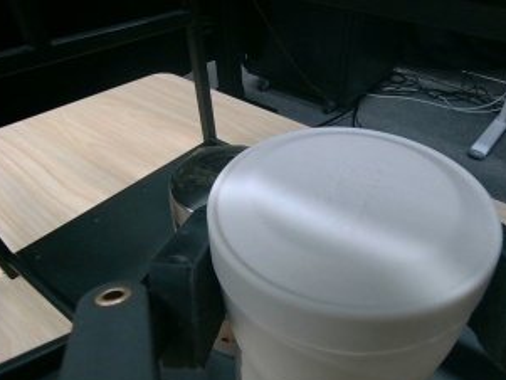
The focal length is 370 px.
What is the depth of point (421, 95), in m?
2.131
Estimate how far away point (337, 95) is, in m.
1.645
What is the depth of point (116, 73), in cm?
108.1
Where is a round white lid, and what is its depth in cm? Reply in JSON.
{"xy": [357, 226], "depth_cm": 6.8}
